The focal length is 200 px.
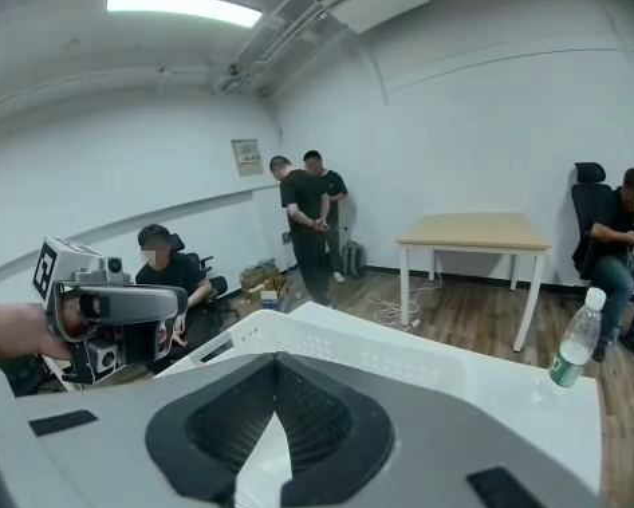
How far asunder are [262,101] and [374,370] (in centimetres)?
377.1

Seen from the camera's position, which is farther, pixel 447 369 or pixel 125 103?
pixel 125 103

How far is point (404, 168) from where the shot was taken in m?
2.17

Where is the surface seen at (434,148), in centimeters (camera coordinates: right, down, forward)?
(124.4, -106.6, 189.1)

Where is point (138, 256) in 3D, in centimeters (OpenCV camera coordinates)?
(-202.7, 2.7, 178.5)

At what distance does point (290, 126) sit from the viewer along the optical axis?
9.391ft

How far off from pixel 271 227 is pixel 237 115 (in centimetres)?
178.7

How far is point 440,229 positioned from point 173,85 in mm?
3439

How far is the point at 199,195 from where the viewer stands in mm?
2241

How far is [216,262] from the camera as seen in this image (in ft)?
8.21

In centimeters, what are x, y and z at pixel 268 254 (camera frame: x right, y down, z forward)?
(-74.5, 0.0, 310.1)

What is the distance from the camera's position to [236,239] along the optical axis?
2703 millimetres

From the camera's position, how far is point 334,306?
218.1cm

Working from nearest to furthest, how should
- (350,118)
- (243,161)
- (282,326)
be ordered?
(282,326) < (350,118) < (243,161)

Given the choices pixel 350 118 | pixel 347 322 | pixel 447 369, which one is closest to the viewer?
pixel 447 369

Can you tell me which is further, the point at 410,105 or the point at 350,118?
the point at 350,118

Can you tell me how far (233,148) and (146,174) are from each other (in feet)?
4.10

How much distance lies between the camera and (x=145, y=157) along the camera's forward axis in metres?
1.70

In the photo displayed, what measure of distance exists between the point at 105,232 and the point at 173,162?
116.6 cm

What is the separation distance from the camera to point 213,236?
2.46 m

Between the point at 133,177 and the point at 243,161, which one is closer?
the point at 133,177

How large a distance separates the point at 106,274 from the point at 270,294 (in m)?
2.00

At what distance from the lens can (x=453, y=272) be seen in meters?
2.16
